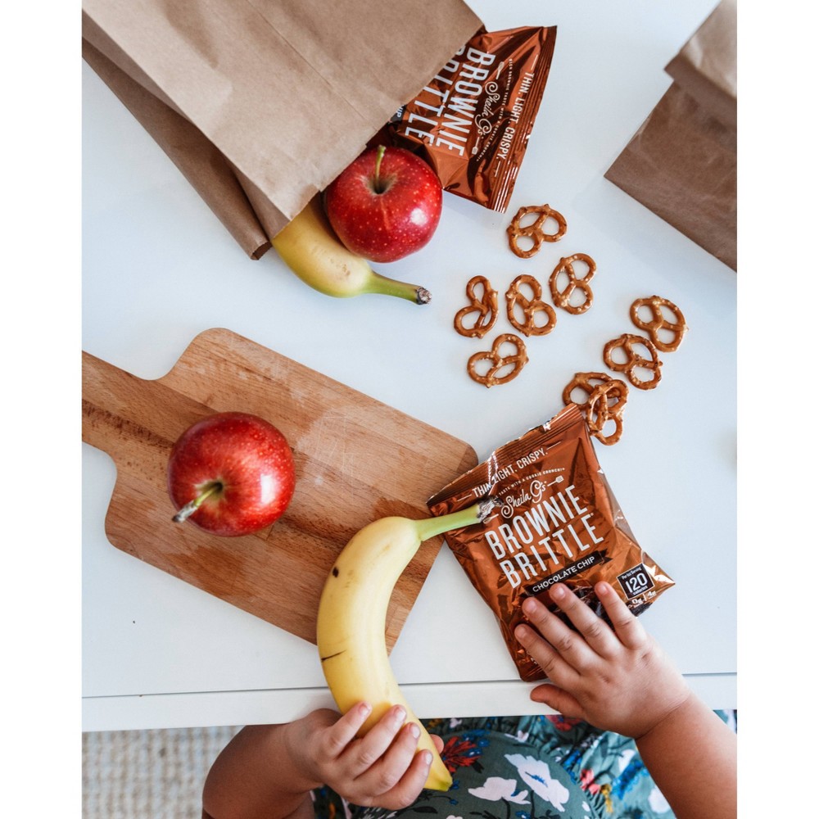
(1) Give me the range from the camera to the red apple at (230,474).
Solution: 562 millimetres
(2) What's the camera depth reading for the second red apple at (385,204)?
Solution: 586 millimetres
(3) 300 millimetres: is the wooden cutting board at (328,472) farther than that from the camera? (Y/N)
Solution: Y
